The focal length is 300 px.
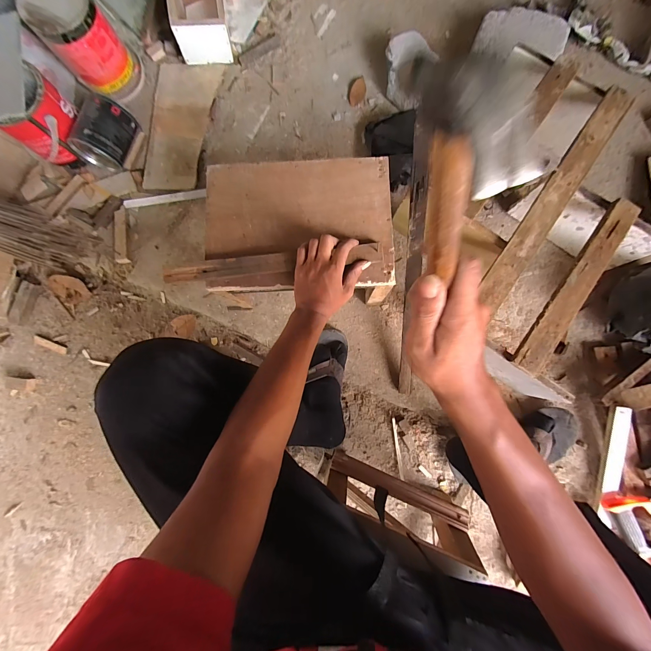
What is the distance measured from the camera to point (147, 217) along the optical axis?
73.5 cm

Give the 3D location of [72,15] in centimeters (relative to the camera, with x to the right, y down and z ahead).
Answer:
(-54.7, -66.9, 64.3)

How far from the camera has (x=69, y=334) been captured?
2.495 ft

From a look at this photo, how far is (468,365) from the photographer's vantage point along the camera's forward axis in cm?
25.5

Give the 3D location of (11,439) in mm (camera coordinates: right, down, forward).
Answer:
(-790, 287, 749)

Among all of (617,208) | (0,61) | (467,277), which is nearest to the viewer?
(467,277)

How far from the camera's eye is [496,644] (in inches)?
12.96

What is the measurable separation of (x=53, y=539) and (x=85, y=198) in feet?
2.723

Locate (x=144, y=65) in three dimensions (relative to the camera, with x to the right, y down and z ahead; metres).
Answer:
(-0.479, -0.687, 0.788)

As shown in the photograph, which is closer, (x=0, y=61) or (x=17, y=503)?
(x=0, y=61)

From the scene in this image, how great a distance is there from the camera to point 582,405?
0.654m

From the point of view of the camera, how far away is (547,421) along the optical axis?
2.042 ft

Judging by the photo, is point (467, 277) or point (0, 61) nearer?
point (467, 277)

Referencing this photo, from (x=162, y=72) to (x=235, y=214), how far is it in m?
0.606

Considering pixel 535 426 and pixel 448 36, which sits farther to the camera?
pixel 448 36

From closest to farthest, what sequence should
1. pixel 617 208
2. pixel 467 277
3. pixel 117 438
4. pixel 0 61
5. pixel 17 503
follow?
pixel 467 277 < pixel 117 438 < pixel 617 208 < pixel 0 61 < pixel 17 503

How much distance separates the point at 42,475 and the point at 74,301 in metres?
0.433

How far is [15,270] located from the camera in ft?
2.494

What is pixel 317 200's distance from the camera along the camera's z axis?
1.661 ft

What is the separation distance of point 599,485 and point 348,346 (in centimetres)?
61.8

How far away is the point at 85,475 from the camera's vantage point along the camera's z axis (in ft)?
2.389

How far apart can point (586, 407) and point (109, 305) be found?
1.157 meters

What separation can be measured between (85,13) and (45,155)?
1.035ft
